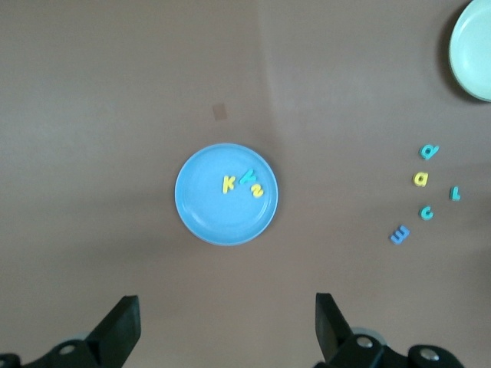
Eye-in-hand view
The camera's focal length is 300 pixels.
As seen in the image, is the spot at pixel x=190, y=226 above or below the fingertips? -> The spot at pixel x=190, y=226 appears above the fingertips in the image.
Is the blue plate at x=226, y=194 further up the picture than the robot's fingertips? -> Yes.
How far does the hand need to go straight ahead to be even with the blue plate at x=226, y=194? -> Close to 426 millimeters.
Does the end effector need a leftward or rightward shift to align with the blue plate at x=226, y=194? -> My answer: left.
